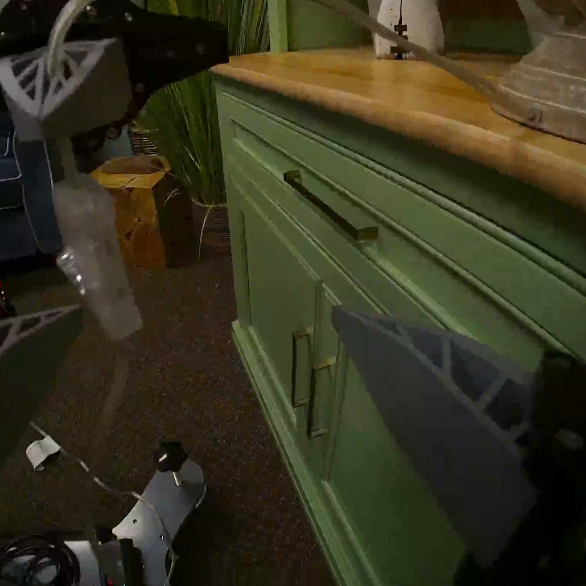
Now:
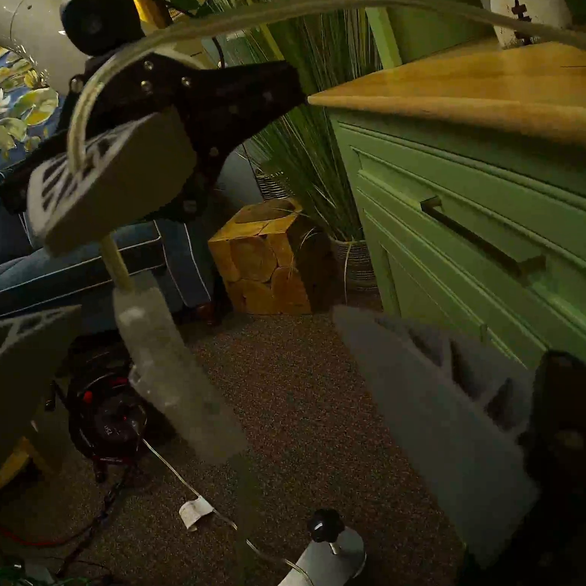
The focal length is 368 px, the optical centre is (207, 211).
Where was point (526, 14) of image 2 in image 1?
[405, 33]
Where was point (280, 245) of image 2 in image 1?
[144, 200]
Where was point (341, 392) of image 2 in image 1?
[186, 339]
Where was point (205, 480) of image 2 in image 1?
[53, 419]
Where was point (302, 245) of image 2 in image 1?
[166, 203]
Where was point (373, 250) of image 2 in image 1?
[232, 213]
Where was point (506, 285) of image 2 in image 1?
[343, 247]
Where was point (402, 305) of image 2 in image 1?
[250, 263]
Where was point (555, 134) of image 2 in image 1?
[406, 130]
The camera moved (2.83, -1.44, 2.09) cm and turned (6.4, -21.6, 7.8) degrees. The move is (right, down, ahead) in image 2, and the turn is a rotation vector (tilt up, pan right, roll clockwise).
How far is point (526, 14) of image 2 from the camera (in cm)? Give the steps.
In image 1: (405, 33)
Lens distortion: too large to triangulate
Depth by eye ~ 32.2 cm
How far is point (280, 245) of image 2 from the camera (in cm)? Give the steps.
In image 1: (144, 200)
Lens distortion: small
Corrected for the turn = (144, 200) rotated by (-6.4, 21.6, -7.8) degrees = (286, 241)
Shift in x = 286 - 280 = 6 px, too small to triangulate
Depth by eye ~ 131.3 cm
